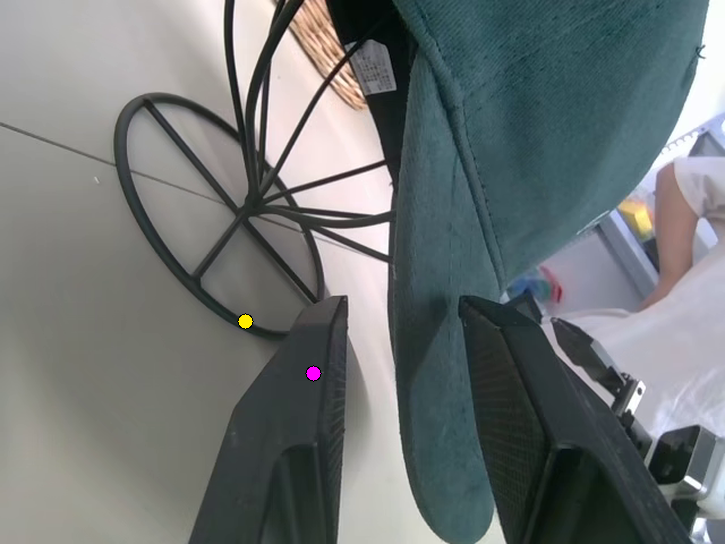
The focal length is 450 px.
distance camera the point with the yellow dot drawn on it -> 174 mm
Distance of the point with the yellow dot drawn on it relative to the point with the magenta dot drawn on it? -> 114 mm
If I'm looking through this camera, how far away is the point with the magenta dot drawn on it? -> 67 mm
